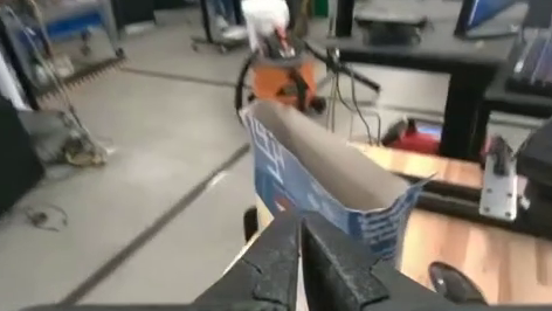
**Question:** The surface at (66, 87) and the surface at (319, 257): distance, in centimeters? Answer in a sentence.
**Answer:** A straight line from the surface at (66, 87) to the surface at (319, 257) would be 459.7 cm long.

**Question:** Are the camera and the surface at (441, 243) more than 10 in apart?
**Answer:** Yes.

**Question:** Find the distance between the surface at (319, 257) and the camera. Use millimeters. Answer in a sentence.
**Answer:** In camera coordinates, the surface at (319, 257) has a depth of 80 mm.

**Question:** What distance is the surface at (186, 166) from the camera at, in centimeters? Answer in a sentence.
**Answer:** The distance from the camera to the surface at (186, 166) is 248.3 cm.

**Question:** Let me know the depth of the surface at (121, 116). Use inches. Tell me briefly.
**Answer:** The depth of the surface at (121, 116) is 128.2 in.

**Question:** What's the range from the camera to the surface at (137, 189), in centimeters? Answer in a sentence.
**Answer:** In this image, the depth of the surface at (137, 189) is roughly 229.9 cm.

